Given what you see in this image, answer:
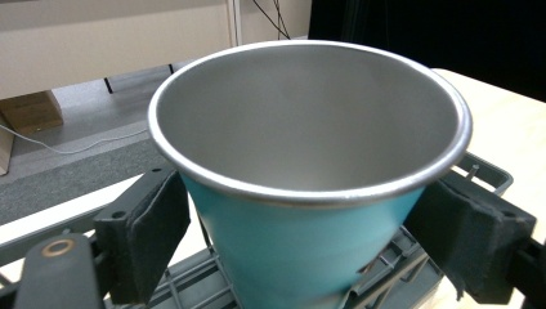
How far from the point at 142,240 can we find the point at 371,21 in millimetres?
1332

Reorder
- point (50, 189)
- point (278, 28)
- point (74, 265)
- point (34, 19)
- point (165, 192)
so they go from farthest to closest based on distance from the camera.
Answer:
point (278, 28) > point (50, 189) > point (34, 19) > point (165, 192) > point (74, 265)

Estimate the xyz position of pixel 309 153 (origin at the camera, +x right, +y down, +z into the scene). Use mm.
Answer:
(17, 0, 132)

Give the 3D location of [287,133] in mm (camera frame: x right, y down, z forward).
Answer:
(7, -10, 127)

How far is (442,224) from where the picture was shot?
78 millimetres

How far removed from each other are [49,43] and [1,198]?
671mm

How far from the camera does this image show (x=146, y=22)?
124.9 cm

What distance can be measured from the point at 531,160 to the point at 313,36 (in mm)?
1115

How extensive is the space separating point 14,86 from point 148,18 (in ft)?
2.014

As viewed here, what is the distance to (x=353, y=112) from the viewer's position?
0.116 m

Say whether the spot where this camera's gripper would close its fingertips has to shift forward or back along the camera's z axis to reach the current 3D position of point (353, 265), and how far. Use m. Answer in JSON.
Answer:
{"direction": "back", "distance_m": 0.039}

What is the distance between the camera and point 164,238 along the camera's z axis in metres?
0.081

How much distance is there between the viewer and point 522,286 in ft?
0.207

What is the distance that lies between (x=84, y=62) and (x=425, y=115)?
4.850 feet

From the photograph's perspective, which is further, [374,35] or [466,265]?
[374,35]

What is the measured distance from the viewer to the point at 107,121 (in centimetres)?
159.8

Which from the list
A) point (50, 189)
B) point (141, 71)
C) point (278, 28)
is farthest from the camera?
point (141, 71)

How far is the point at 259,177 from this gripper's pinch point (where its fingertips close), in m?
0.027

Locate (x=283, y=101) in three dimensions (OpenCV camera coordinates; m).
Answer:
(0.004, -0.022, 0.117)

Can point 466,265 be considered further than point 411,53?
No

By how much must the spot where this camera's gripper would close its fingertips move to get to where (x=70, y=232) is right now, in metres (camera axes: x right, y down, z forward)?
(-0.096, 0.026, 0.004)

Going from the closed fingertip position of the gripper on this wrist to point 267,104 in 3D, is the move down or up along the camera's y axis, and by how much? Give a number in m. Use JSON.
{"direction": "up", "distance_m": 0.028}

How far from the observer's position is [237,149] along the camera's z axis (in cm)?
11.7

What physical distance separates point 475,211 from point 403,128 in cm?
3.2

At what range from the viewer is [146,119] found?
1615mm

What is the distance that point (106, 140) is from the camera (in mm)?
1454

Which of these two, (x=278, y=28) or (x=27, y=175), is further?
(x=278, y=28)
